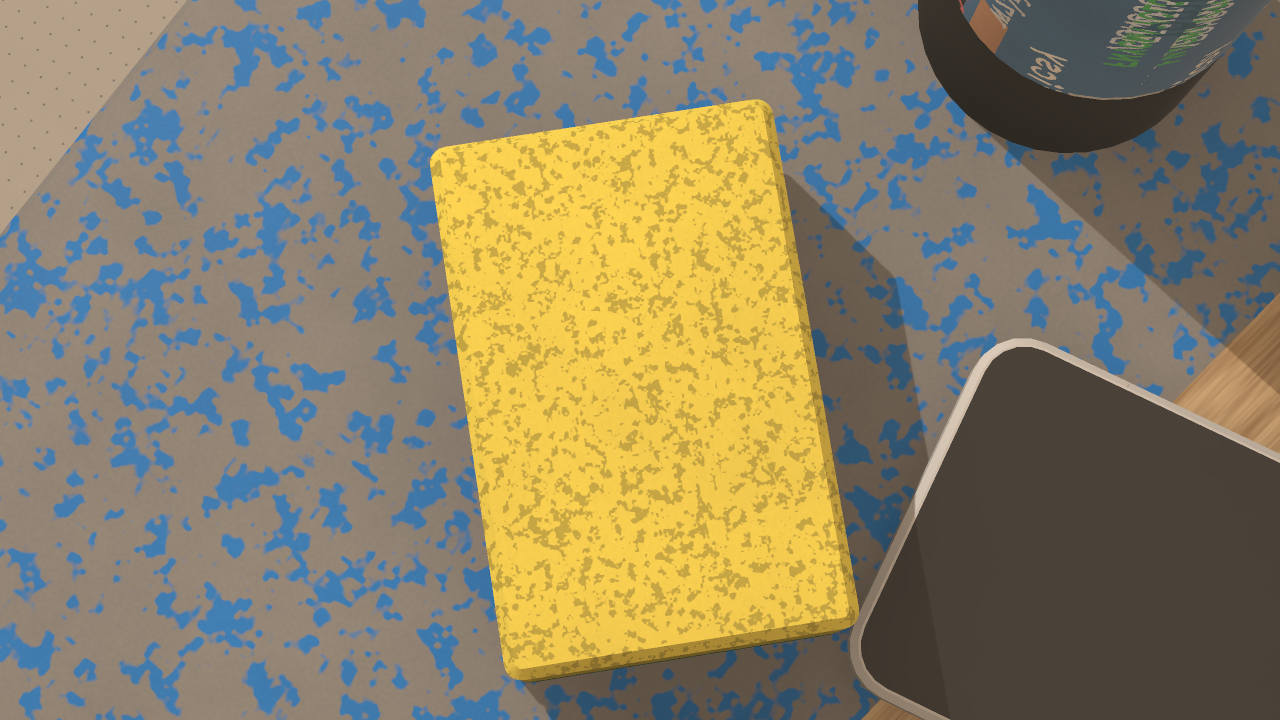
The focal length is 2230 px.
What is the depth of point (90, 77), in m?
1.250
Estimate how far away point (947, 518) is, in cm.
43.2
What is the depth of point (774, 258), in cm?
41.4
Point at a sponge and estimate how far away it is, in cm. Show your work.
Location: (642, 392)
Endpoints: (602, 123), (684, 657)
Span in pixels = √((684 - 602)² + (657 - 123)²) = 540 px
Real span ≈ 10.0 cm
Depth = focal length · real span / span in pixels = 2230 · 10.0 / 540 = 41.3 cm
